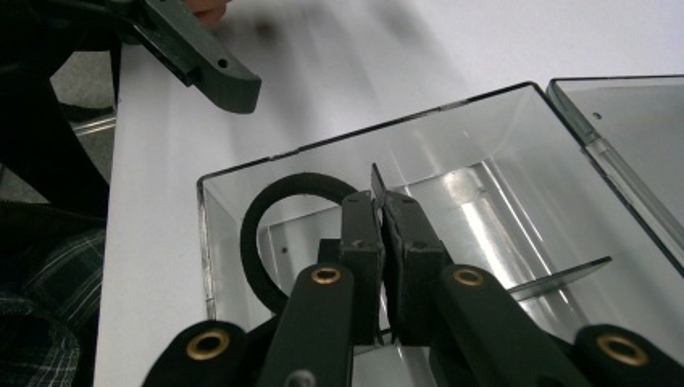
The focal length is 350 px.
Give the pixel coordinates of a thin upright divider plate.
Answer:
(375, 184)

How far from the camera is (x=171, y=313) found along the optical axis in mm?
142

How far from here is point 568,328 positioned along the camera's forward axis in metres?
0.13

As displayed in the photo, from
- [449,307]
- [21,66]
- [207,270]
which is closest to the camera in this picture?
[449,307]

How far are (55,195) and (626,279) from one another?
45.7 cm

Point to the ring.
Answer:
(260, 212)

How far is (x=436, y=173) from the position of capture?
16.0 centimetres

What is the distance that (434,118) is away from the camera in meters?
0.12

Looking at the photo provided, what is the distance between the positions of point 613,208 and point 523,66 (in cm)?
8.9

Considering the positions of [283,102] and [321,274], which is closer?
[321,274]

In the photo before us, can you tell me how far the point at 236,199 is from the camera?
5.04 inches

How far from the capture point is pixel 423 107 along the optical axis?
0.602 ft

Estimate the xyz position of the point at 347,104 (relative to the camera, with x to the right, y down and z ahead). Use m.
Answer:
(0.003, -0.048, 0.190)

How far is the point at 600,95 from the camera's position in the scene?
175 mm

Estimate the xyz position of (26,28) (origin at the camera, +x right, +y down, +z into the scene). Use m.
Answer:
(-0.189, -0.099, 0.210)

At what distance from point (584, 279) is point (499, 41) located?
13.9cm

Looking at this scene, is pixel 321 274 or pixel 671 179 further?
pixel 671 179

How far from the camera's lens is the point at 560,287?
0.13 meters
